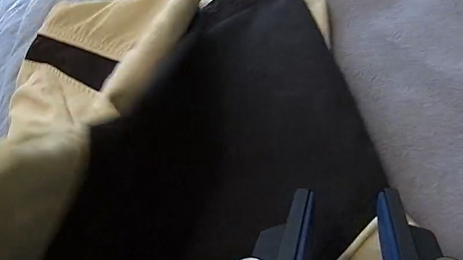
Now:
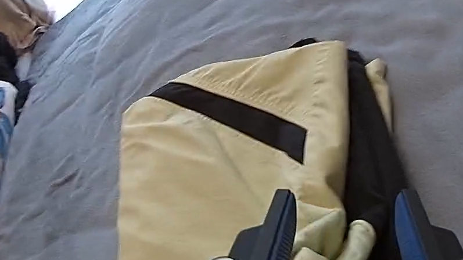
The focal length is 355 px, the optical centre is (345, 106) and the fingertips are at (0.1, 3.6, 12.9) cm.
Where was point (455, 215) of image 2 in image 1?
[426, 135]
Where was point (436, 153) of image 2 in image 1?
[393, 63]
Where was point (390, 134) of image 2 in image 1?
[328, 47]
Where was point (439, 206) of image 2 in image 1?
[402, 124]
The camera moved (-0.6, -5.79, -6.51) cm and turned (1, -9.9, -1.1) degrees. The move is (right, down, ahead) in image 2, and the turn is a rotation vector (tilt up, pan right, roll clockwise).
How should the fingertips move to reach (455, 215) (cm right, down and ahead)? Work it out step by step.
Match in image 1: (426, 135)
Lens distortion: too large to triangulate
Depth ≈ 23.0 cm
Right of the camera ≈ 7.6 cm
Down from the camera ≈ 7.6 cm
Offset = (right, down, depth) − fingertips = (7.6, 7.6, 23.0) − (0.1, 3.6, 12.9) = (7.5, 4.0, 10.1) cm
Is that point where the fingertips would close? no
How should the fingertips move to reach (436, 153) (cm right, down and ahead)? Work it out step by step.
Match in image 1: (393, 63)
Lens distortion: small
Without the rotation = (393, 63) rotated by (-1, 9.9, 1.1) degrees = (458, 69)
Parallax in y = 69 − 153 = -84 px
Pixels from centre = 69 − 106 = -37 px
Depth = (focal length × move down − pixels from centre × move ahead) / parallax = (355 × (-5.79) − (-37) × (-6.51)) / (-84) = (-2055.45 − 240.87) / (-84) = -2296.32 / (-84) = 27.3 cm
Right of the camera ≈ 7.3 cm
Down from the camera ≈ 3.8 cm
Offset = (right, down, depth) − fingertips = (7.3, 3.8, 27.3) − (0.1, 3.6, 12.9) = (7.2, 0.2, 14.4) cm
Is that point where the fingertips would close? no
